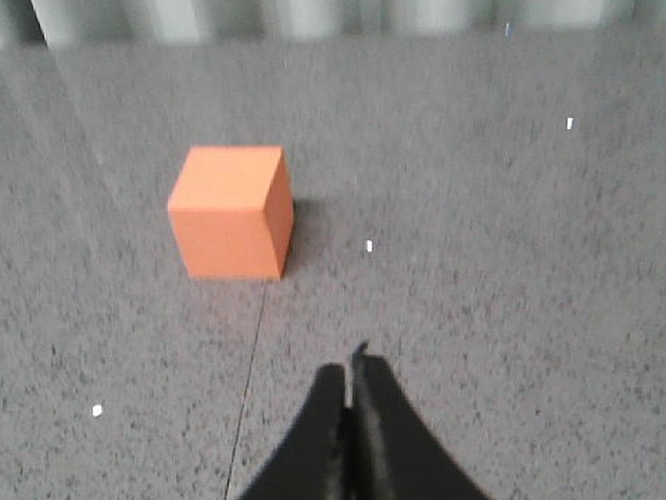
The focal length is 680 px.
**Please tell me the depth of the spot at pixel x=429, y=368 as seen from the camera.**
Around 380 millimetres.

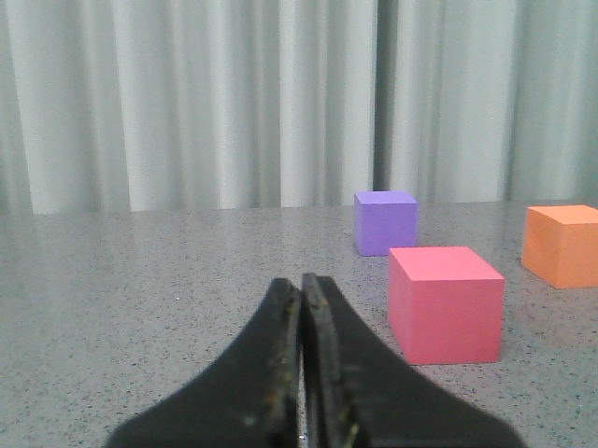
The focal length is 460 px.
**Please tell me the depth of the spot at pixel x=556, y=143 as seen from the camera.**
Around 736 millimetres.

